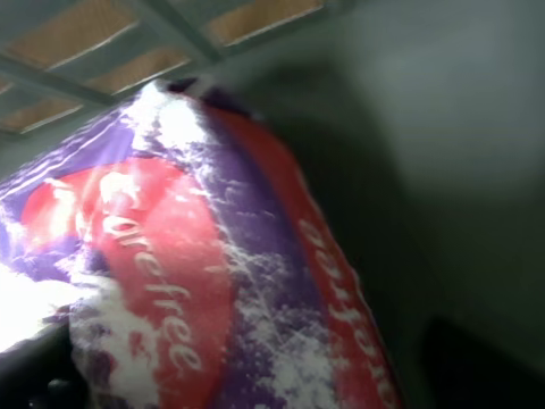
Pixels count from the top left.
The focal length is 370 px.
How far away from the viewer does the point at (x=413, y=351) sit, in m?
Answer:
Approximately 0.107 m
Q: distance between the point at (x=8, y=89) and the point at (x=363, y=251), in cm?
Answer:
Approximately 10.1 cm
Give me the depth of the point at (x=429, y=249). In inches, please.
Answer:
Approximately 4.0 in
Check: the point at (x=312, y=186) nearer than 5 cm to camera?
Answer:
No
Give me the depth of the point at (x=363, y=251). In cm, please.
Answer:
Approximately 10.7 cm
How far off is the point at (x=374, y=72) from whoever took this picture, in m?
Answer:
Approximately 0.099 m
